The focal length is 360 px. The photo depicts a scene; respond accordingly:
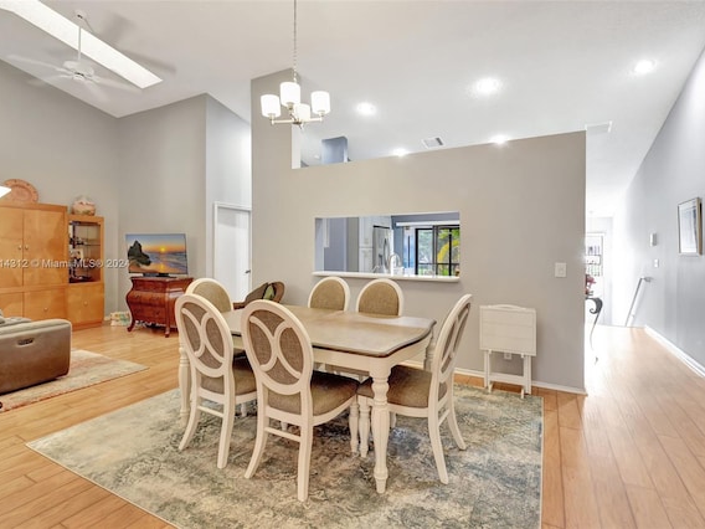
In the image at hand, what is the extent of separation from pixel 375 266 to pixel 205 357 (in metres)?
5.28

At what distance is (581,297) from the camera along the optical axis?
10.0 feet

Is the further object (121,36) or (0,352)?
(121,36)

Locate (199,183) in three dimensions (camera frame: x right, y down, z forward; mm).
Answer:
(-2282, -1217, 5536)

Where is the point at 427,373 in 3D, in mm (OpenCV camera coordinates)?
(464, 666, 2208)

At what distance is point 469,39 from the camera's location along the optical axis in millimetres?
3557

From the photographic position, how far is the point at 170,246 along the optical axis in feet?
18.3

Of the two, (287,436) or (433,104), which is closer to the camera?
(287,436)

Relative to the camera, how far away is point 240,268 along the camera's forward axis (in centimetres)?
621

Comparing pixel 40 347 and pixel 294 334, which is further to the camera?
pixel 40 347

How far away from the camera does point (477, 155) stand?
3.47m

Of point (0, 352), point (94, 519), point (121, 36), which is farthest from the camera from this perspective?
point (121, 36)

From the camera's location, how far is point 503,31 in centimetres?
340

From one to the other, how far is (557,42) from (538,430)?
11.5ft

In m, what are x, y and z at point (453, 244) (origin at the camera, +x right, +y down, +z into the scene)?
(1.66, -0.34, 5.86)

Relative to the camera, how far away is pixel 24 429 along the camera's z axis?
2597mm

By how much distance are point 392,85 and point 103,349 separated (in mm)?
4819

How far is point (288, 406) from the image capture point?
1900 mm

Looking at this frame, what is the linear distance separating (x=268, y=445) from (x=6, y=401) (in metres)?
2.34

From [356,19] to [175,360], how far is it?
401cm

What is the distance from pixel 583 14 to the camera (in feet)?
10.0

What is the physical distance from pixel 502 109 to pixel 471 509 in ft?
15.3

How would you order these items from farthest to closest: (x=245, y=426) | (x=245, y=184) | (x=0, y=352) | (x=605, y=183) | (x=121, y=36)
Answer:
(x=605, y=183)
(x=245, y=184)
(x=121, y=36)
(x=0, y=352)
(x=245, y=426)
